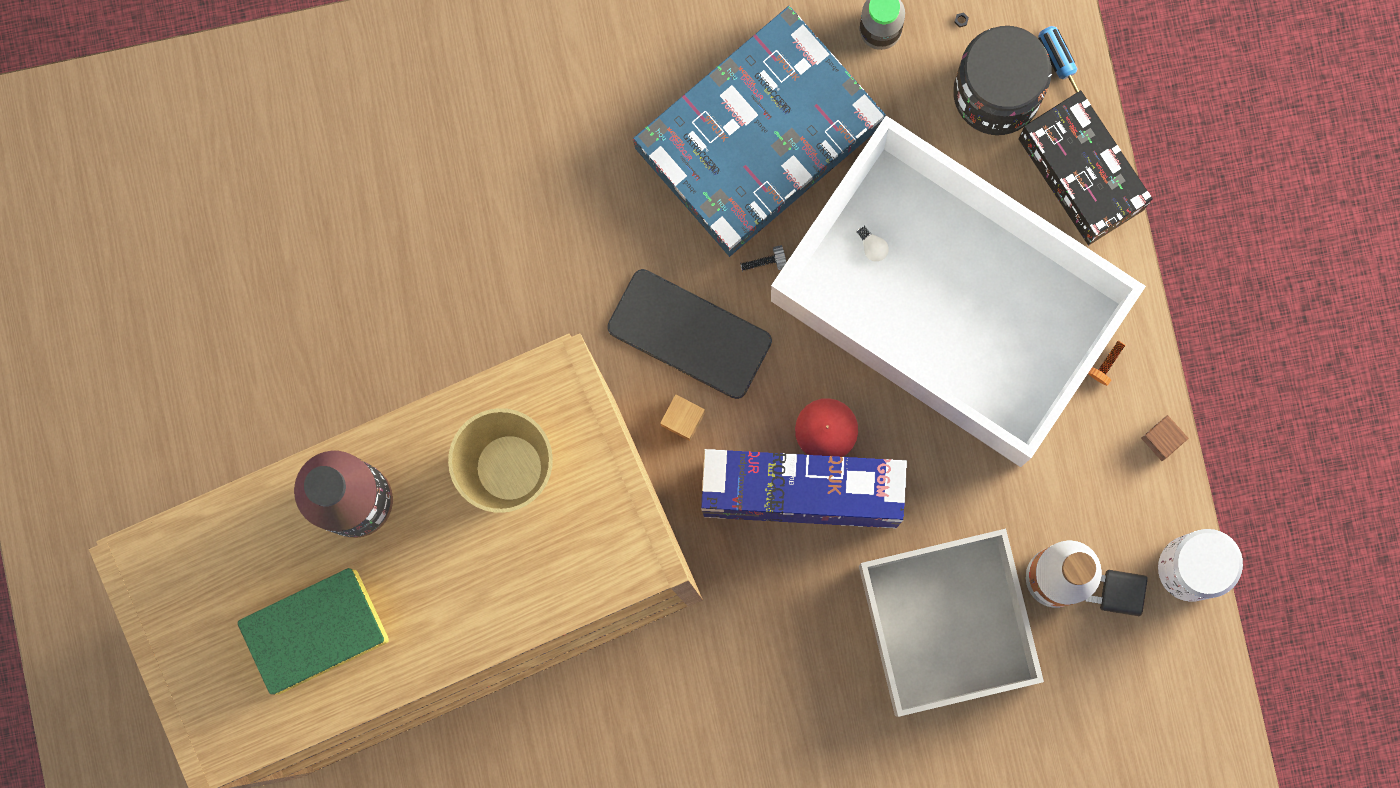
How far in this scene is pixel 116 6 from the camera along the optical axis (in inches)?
153.60

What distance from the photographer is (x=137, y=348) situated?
3.039 meters

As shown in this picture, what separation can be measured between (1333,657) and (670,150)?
1.285 m

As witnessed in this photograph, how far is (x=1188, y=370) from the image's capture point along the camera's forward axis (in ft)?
12.551

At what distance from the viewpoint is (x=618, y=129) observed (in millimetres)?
3050

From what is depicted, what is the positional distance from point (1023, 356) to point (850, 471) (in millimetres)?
265

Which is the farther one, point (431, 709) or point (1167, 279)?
point (1167, 279)

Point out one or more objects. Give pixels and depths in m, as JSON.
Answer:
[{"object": "box", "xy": [803, 488], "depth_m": 2.856}, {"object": "jar", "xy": [1002, 80], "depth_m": 2.917}]

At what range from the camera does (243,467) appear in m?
3.025

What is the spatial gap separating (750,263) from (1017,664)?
479 mm

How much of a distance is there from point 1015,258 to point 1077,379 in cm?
18.5

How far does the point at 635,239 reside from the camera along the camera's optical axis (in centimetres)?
303.9

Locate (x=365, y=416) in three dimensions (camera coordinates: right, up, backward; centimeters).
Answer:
(-33.6, -2.3, -302.8)

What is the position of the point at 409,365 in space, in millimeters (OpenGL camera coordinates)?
(-292, 29, -3032)

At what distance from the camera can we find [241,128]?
3.059 m

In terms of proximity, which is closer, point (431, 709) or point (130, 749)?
point (431, 709)

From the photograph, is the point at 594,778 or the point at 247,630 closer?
the point at 247,630

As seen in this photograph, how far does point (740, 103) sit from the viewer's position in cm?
298.8
